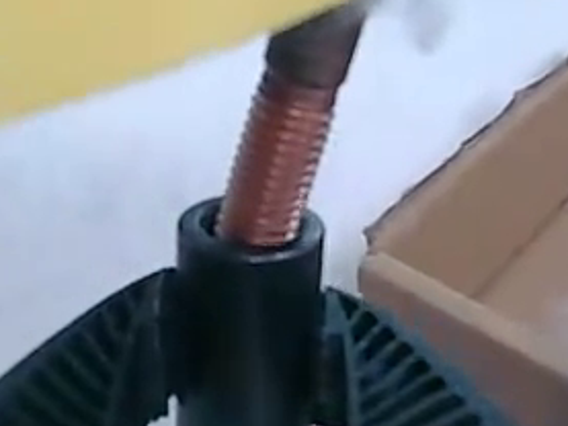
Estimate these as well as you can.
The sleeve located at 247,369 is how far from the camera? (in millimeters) 117 mm
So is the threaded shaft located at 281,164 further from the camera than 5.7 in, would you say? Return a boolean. false
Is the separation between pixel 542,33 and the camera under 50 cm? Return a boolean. true
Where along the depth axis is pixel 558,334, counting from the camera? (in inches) 7.6 in
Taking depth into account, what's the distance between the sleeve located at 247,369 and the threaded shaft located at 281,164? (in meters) 0.029 m
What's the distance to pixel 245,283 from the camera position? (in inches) 4.3 in
